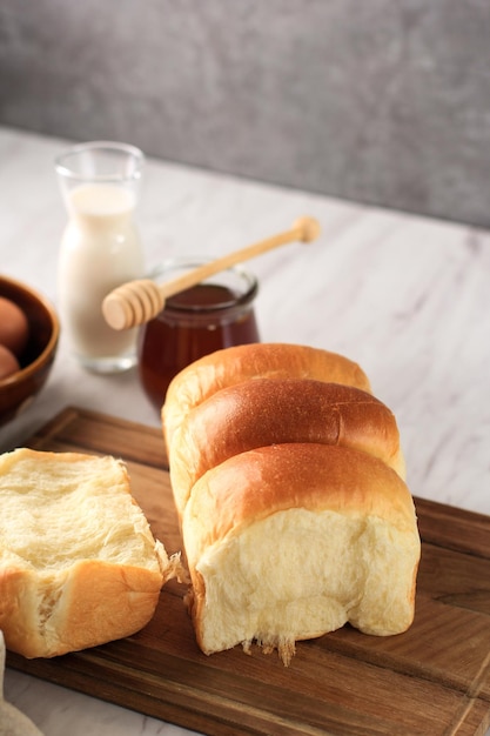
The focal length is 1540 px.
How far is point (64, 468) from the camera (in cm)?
80.1
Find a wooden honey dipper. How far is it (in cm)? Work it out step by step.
Location: (154, 294)
Edges: (105, 315), (316, 223)
Apparent span = √((316 − 105)² + (315 − 223)²) = 230 px
True span ≈ 12.8 cm
Distance from the camera = focal length × true span ÷ apparent span = 1540 × 12.8 ÷ 230 = 85.7 cm
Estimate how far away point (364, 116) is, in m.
1.229
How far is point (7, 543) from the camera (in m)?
0.734
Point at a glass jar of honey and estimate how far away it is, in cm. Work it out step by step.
Location: (195, 323)
Edges: (140, 379), (247, 272)
Apparent span = √((247 − 140)² + (379 − 272)²) = 151 px
True span ≈ 8.6 cm
Distance from the camera = focal length × true span ÷ apparent span = 1540 × 8.6 ÷ 151 = 87.7 cm
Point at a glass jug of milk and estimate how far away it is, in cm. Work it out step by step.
Location: (98, 247)
Edges: (98, 372), (100, 141)
Apparent span = √((100 − 98)² + (372 − 141)²) = 231 px
True span ≈ 13.9 cm
Distance from the camera = focal length × true span ÷ apparent span = 1540 × 13.9 ÷ 231 = 92.7 cm
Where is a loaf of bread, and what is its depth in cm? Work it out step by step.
Location: (289, 499)
Edges: (247, 346), (324, 633)
Apparent span = √((324 − 247)² + (633 − 346)²) = 297 px
True span ≈ 14.2 cm
Distance from the camera = focal length × true span ÷ apparent span = 1540 × 14.2 ÷ 297 = 73.6 cm
